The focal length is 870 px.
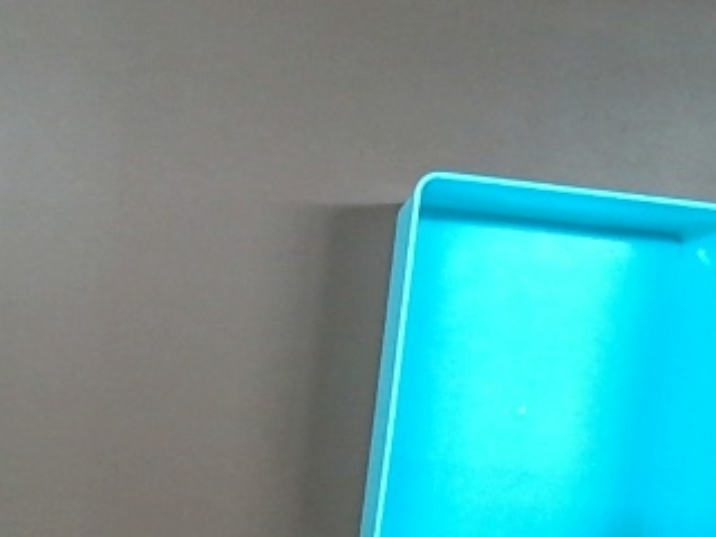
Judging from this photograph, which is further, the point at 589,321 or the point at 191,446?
the point at 589,321

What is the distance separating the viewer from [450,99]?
2.217 feet

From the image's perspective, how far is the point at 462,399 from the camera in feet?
2.210

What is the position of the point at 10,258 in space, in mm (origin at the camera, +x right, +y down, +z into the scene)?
(-260, -8, 624)

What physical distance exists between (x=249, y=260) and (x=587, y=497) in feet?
1.052

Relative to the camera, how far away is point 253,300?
651 mm

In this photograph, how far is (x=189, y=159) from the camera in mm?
645

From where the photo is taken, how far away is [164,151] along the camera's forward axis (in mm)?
643

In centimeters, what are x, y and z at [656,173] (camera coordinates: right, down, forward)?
(22.4, -7.0, 69.9)

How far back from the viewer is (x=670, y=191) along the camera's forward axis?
701mm

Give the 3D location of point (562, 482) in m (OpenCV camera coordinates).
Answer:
(0.157, 0.167, 0.684)

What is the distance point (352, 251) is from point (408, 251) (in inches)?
3.68

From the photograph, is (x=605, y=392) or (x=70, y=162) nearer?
(x=70, y=162)

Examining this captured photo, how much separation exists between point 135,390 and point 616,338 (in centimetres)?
37.1

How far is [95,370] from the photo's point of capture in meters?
0.632

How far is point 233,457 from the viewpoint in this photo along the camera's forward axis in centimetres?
64.6

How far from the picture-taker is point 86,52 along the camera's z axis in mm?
635

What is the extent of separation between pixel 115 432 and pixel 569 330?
1.168 ft

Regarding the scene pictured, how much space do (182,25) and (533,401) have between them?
0.389 meters

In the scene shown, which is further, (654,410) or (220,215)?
(654,410)

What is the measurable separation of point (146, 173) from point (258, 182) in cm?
8.4
